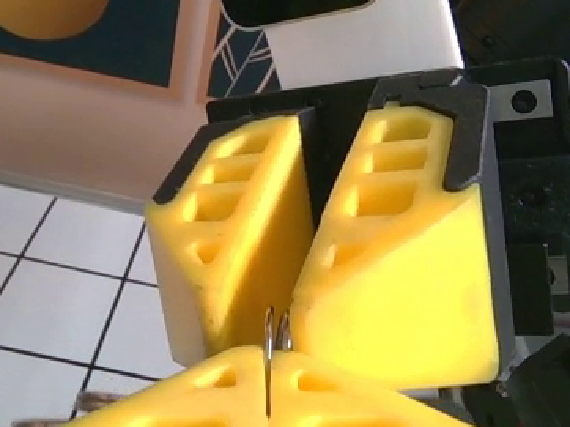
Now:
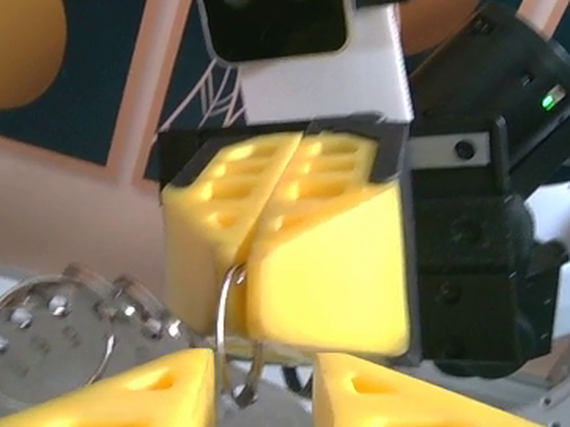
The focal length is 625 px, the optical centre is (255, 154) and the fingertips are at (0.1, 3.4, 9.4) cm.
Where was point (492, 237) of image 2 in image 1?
[559, 199]
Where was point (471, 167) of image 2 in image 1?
[532, 120]
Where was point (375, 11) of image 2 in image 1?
out of view
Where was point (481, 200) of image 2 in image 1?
[545, 161]
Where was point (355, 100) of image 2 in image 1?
[396, 49]
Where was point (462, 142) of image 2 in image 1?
[520, 92]
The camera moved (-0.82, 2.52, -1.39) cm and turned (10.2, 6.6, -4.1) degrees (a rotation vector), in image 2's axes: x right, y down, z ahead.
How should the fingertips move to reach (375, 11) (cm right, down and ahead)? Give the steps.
Match in image 1: out of view, so can't triangulate
Depth ≈ 17.7 cm
Right of the camera = (x - centre x) · depth / focal length = (375 - 255) · 17.7 / 625 = 3.4 cm
Down from the camera = (y - centre y) · depth / focal length = (11 - 154) · 17.7 / 625 = -4.0 cm
From the fingertips = (right, down, depth) - fingertips = (3.4, -4.0, 17.7) - (0.1, 3.4, 9.4) = (3.3, -7.4, 8.3) cm
Would the fingertips close on that exact spot? no
